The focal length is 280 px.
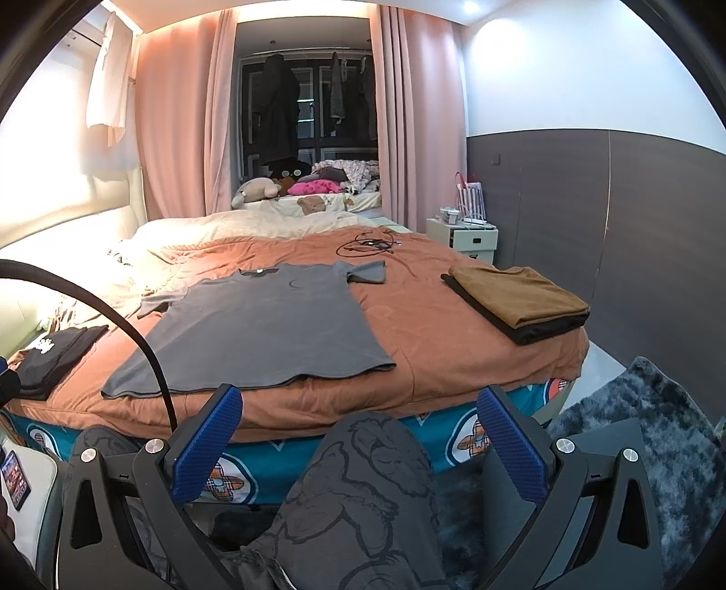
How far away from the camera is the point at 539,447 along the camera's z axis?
0.07 metres

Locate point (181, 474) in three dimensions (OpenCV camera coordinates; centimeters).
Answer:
(-5.7, 5.2, 6.5)

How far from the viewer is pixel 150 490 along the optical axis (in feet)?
0.17

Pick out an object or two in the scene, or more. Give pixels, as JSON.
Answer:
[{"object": "folded brown garment", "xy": [517, 295]}, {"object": "grey T-shirt", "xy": [267, 326]}]

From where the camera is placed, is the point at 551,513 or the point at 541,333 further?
the point at 541,333

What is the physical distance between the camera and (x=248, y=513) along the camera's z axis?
1.396 ft

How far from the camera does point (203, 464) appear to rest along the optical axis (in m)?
0.08

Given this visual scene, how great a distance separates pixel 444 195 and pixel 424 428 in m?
1.95

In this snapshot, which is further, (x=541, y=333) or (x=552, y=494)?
(x=541, y=333)

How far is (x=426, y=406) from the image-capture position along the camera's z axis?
0.35 meters

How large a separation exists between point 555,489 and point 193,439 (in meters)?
0.11

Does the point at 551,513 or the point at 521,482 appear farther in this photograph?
the point at 521,482

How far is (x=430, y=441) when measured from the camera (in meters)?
0.37

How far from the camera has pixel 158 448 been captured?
0.07 meters

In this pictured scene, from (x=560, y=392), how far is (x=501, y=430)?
426 mm

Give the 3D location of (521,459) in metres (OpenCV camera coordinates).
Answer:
(0.053, 0.051, 0.076)

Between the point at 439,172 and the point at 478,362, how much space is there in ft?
6.26

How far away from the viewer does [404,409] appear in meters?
0.34
